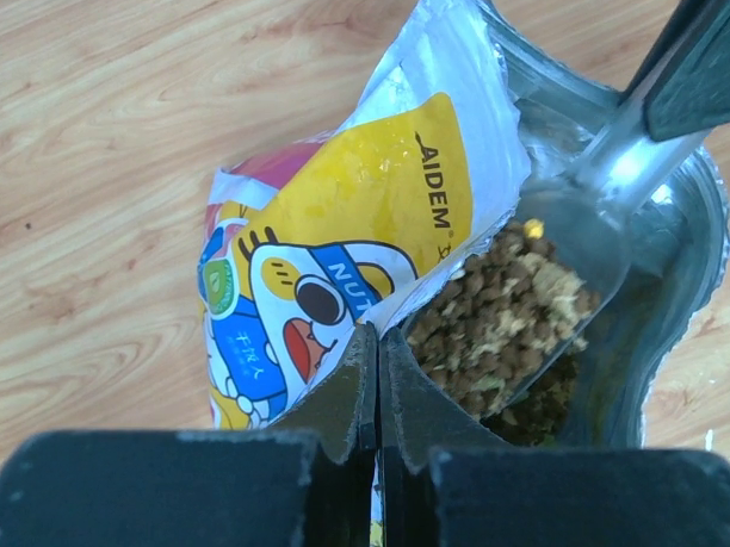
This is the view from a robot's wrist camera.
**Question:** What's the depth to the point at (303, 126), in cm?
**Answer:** 42.7 centimetres

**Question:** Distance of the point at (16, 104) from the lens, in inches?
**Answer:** 17.3 inches

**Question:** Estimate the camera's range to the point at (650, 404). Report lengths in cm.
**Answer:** 41.1 centimetres

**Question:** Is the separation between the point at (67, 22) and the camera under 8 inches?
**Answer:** no

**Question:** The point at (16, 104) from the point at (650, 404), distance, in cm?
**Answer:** 58.3 centimetres

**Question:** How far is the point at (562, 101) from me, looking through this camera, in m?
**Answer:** 0.183 metres

